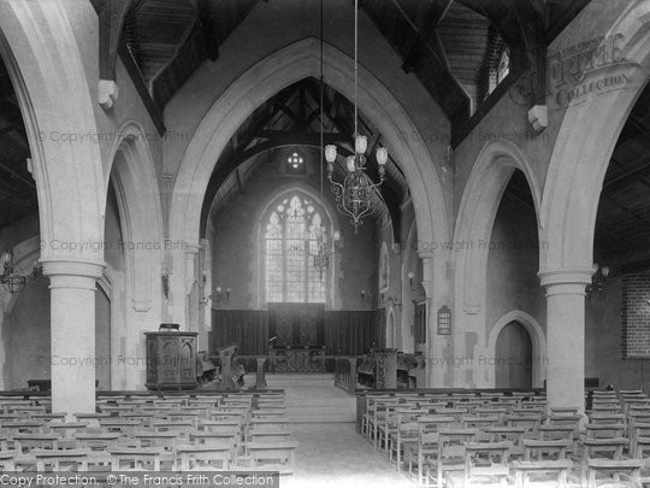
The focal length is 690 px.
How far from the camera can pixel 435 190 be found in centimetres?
1579

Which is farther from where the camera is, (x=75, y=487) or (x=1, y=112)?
(x=1, y=112)

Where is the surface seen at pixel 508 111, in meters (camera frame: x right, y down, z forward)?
(3.19, -2.30, 12.05)

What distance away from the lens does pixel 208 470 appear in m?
4.98

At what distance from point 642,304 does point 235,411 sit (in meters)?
10.6

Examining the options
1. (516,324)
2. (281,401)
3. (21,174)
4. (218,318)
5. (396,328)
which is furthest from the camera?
(218,318)

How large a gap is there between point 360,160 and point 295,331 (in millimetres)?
17676

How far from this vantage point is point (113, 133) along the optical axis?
1044 cm

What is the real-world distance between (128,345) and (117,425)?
7.23 metres

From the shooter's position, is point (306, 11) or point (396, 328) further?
point (396, 328)

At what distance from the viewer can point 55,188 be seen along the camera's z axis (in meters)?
8.89

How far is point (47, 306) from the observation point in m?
16.1

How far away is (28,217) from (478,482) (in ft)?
42.2

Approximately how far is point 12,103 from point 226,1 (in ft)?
15.8

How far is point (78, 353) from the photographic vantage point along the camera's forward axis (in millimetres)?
8790

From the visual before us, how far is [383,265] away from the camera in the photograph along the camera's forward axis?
81.4 ft

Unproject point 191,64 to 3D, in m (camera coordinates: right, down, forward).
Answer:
(-2.87, -3.87, 14.80)

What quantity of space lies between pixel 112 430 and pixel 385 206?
1695 cm

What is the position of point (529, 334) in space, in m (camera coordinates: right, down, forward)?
(4.82, 2.13, 16.35)

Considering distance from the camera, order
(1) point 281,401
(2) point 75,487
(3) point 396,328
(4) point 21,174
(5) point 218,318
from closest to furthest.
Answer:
(2) point 75,487 → (1) point 281,401 → (4) point 21,174 → (3) point 396,328 → (5) point 218,318

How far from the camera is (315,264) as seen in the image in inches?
722

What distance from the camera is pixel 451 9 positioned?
44.4 ft

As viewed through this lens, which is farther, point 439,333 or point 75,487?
point 439,333
